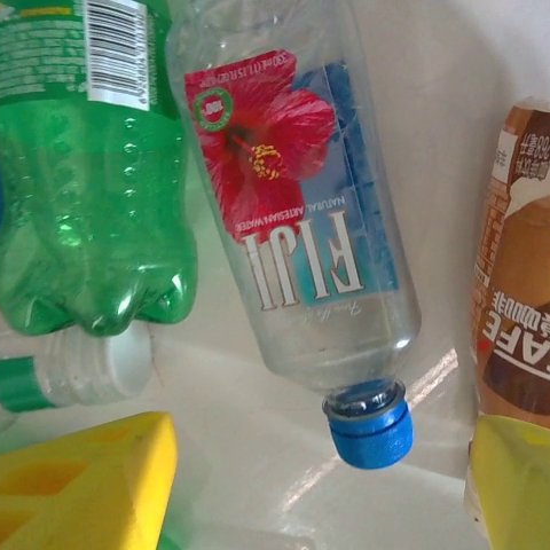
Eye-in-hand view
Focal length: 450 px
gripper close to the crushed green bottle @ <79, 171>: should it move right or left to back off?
right
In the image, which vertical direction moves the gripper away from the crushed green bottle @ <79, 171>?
down
